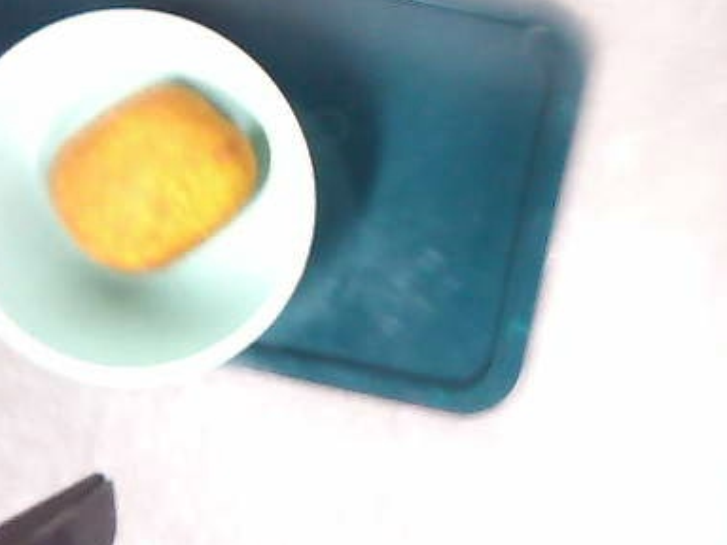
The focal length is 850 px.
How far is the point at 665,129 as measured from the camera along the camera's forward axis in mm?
331

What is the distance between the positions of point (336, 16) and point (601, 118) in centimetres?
11.1

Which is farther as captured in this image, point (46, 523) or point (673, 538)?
point (673, 538)

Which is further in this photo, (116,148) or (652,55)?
(652,55)

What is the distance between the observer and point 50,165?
0.317 metres

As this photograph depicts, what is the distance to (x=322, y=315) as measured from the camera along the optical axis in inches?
13.35

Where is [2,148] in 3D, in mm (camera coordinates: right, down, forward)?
(-122, -42, 303)

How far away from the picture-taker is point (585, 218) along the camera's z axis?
13.14 inches

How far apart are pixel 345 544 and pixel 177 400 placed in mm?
89

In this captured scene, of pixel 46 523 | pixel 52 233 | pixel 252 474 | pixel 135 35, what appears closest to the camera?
pixel 46 523

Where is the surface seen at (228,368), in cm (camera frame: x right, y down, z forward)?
(-5.4, 3.8, 34.6)

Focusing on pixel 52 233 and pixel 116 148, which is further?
pixel 52 233

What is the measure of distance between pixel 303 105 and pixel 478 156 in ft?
0.233

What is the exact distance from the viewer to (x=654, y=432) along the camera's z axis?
1.095 ft

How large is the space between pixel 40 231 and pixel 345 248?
110 millimetres

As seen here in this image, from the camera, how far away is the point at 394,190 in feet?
1.104

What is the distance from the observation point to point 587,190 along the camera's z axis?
0.334 metres

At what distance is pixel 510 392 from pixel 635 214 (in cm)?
8.7

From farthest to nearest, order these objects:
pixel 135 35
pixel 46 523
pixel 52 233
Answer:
pixel 52 233 > pixel 135 35 > pixel 46 523

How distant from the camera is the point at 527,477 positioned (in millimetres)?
337

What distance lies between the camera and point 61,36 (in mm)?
289

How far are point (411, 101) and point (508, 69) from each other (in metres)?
0.040

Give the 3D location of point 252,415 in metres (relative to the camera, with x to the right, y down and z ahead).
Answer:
(-0.044, 0.057, 0.345)
